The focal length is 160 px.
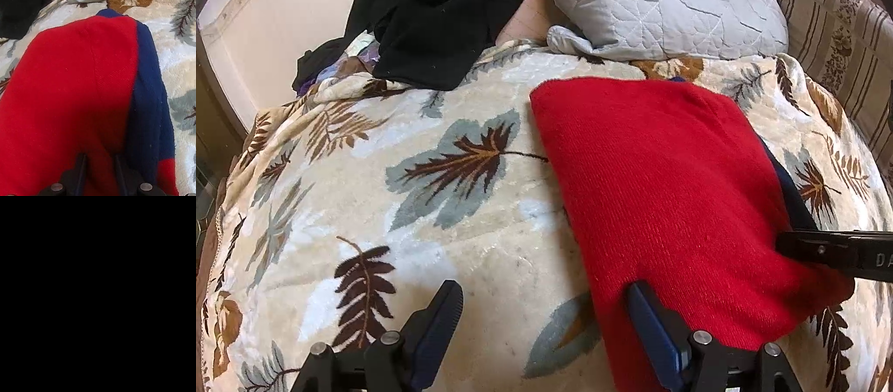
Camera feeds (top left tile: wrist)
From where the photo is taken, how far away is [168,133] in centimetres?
11.4

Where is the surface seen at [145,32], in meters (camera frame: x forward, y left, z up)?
(0.154, -0.051, 0.072)

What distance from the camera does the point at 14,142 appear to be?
0.136 m

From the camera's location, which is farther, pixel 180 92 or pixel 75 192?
pixel 180 92

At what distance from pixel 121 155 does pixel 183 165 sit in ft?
0.209

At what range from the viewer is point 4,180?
0.121 metres

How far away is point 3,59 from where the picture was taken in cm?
36.1

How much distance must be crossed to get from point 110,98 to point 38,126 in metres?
0.071

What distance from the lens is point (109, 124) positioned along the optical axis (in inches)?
4.80

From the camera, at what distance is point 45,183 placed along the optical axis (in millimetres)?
114

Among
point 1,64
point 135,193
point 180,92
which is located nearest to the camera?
point 135,193

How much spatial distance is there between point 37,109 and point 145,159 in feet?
0.360

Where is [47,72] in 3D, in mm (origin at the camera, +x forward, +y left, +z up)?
(168, 56, 30)

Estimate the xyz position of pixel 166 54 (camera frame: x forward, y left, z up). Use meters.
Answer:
(0.176, -0.083, 0.055)

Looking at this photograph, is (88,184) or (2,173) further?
(2,173)

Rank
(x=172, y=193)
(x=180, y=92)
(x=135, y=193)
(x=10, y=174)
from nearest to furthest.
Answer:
(x=135, y=193)
(x=172, y=193)
(x=10, y=174)
(x=180, y=92)

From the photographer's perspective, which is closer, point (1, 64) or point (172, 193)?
point (172, 193)

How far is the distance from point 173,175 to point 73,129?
0.092 m

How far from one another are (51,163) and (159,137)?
0.091 meters

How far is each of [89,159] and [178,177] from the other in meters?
0.082

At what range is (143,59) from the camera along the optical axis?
0.138 m

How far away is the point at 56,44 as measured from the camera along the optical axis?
187mm

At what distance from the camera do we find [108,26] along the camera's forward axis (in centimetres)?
16.1
